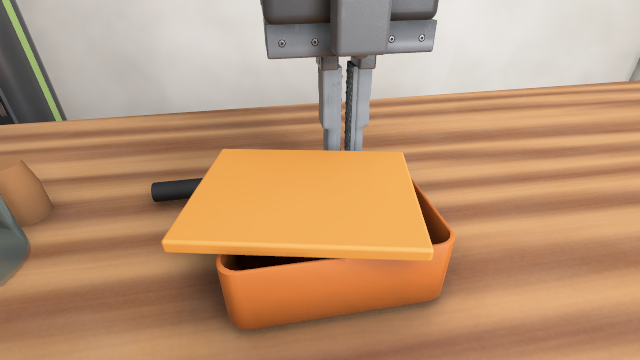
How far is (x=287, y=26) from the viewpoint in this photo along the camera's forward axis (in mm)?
206

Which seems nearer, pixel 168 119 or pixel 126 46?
pixel 168 119

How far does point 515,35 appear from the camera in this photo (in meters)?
1.884

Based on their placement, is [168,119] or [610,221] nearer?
[610,221]

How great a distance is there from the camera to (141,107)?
1743 millimetres

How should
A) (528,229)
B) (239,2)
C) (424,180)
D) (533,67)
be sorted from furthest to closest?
1. (533,67)
2. (239,2)
3. (424,180)
4. (528,229)

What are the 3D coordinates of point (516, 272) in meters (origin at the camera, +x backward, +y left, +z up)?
(-0.210, -0.122, -0.057)

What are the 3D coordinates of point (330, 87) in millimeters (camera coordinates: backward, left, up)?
(-243, -8, 66)

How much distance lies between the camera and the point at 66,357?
6.59 inches

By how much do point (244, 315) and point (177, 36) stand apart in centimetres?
173.5

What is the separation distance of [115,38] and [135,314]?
1767 millimetres

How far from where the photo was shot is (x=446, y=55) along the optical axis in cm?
187.6

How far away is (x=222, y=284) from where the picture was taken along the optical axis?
0.527 ft

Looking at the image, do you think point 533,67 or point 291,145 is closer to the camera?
point 291,145

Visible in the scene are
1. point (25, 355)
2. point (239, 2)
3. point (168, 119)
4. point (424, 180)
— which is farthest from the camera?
point (239, 2)

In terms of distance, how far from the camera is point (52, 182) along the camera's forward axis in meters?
0.306

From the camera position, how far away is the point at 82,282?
0.208 meters

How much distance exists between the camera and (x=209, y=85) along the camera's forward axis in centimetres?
174.3

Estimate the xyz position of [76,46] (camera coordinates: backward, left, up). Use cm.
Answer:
(-155.3, 111.3, 61.0)

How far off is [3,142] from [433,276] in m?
0.468

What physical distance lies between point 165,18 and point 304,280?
174.7 centimetres

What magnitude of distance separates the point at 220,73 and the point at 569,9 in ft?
6.287

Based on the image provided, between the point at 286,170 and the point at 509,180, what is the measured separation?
20.7cm
